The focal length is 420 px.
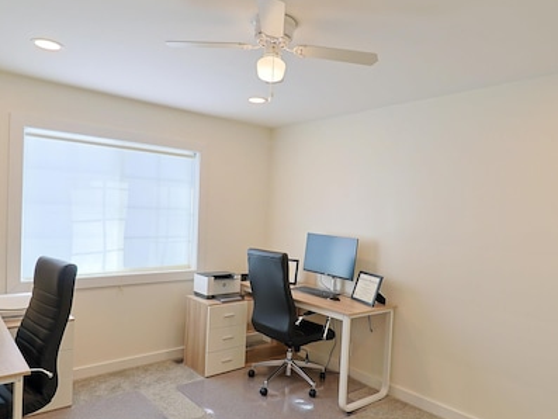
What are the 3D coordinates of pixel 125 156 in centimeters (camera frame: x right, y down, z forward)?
(-137, -47, 378)

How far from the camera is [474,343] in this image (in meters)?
2.95

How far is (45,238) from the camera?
11.1 feet

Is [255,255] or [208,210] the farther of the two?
[208,210]

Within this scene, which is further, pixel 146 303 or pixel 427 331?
pixel 146 303

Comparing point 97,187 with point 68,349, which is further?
point 97,187

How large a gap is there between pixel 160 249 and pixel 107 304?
0.70 meters

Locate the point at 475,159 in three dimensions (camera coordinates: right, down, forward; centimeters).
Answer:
(140, -35, 299)

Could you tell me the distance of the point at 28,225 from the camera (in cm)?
329

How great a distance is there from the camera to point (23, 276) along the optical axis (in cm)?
321

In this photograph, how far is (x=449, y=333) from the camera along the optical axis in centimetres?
309

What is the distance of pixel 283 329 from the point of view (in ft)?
11.0

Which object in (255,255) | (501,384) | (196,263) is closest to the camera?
(501,384)

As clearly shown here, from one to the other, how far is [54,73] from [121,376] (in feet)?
7.98

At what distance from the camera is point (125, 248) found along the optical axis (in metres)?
3.82

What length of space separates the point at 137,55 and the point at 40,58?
68cm

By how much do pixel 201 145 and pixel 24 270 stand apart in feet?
6.06

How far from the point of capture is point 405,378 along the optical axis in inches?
132

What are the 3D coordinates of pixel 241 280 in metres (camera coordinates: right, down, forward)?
(-0.37, 0.70, 4.11)

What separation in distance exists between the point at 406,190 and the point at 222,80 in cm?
166

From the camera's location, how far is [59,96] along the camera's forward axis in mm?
3307

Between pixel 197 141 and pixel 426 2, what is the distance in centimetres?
271

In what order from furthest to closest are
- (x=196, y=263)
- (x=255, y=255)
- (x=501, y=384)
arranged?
(x=196, y=263) > (x=255, y=255) > (x=501, y=384)
